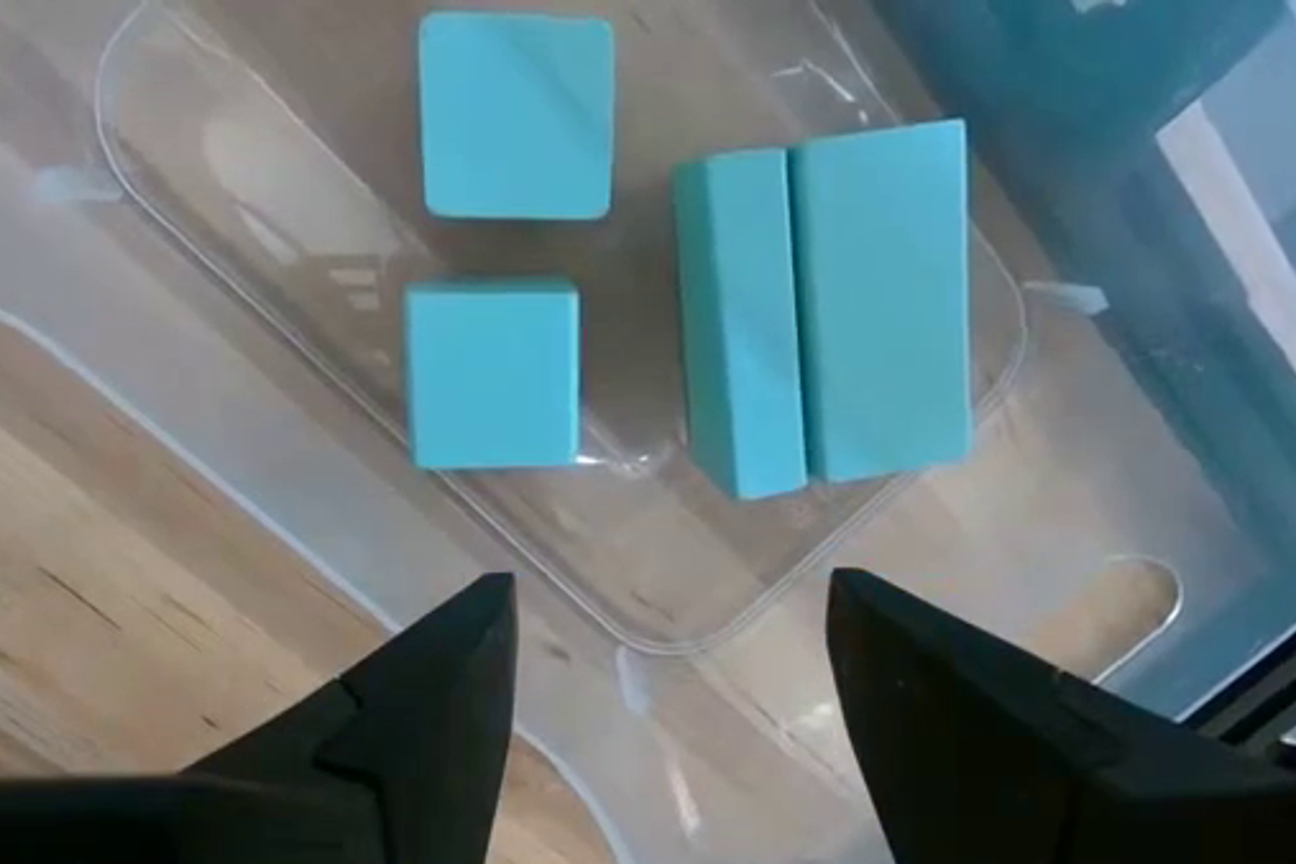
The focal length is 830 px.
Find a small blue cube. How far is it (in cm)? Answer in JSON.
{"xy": [489, 328], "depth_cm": 13.9}
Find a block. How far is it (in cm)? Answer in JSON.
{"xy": [517, 67], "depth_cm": 12.6}
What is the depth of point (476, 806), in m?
0.09
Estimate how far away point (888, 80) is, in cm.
17.0
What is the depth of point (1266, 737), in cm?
20.7
